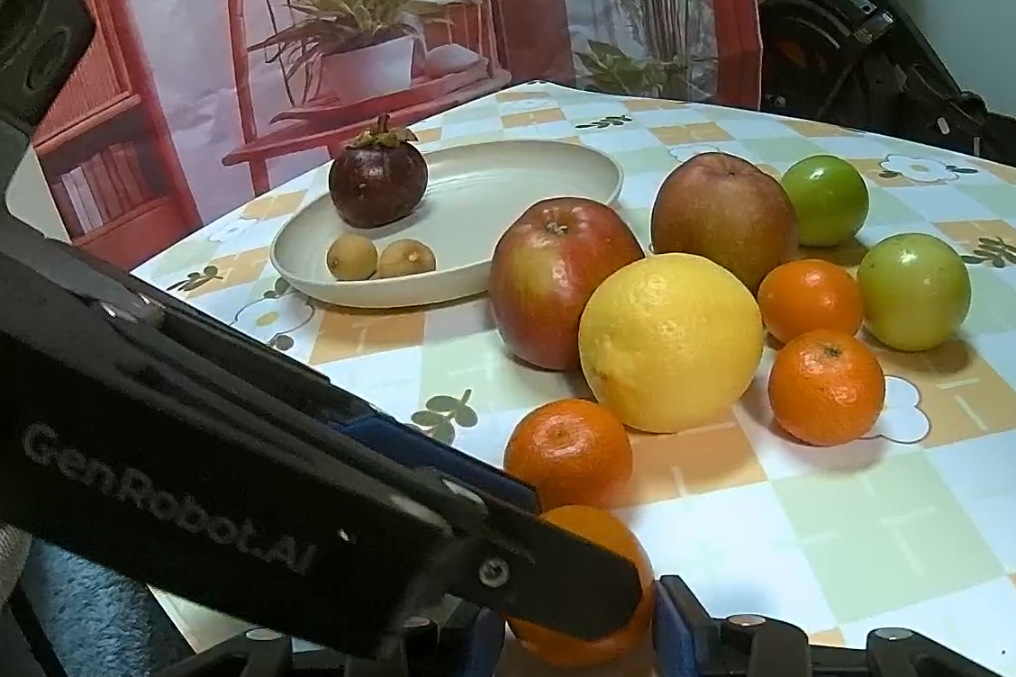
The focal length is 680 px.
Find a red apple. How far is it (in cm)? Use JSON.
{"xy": [561, 280], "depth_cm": 22.4}
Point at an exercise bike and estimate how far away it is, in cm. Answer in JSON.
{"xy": [893, 31], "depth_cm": 93.1}
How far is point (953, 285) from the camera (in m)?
0.22
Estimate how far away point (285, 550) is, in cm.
7.0
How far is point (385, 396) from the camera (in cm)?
26.1
